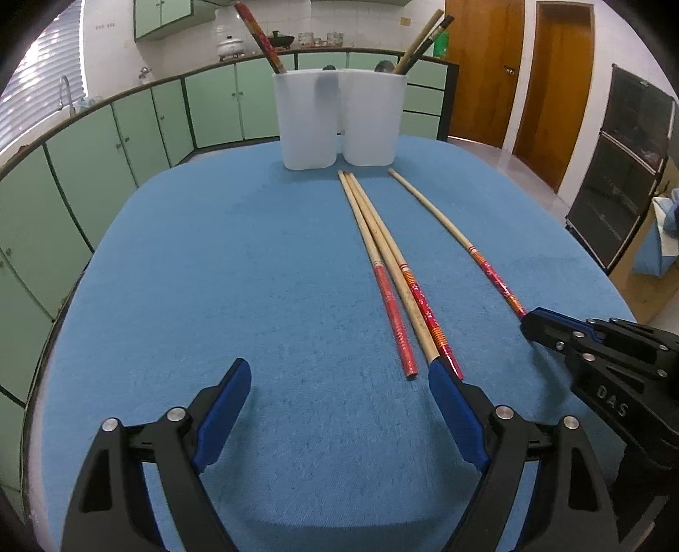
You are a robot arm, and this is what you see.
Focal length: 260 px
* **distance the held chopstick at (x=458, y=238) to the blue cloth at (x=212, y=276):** 20.0 cm.
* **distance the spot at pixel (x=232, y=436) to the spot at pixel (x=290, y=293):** 9.4 cm.
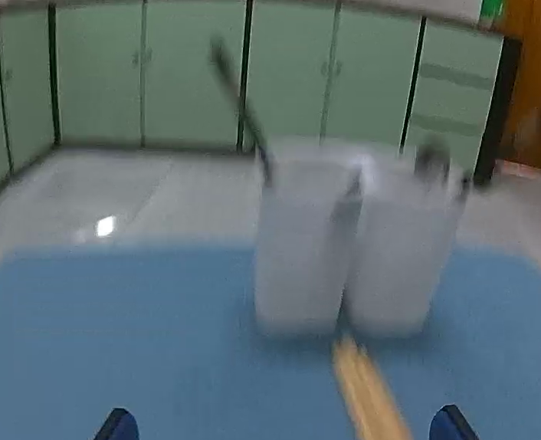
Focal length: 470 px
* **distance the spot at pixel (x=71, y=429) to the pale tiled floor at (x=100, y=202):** 154.0 cm.
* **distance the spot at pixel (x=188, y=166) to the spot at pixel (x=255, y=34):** 65.1 cm.
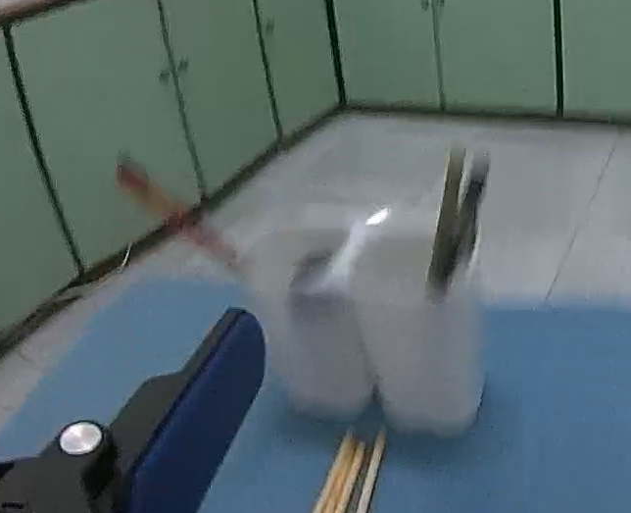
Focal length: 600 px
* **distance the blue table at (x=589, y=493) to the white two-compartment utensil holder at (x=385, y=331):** 15.4 cm.
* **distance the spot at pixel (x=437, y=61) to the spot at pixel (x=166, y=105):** 103.9 cm.
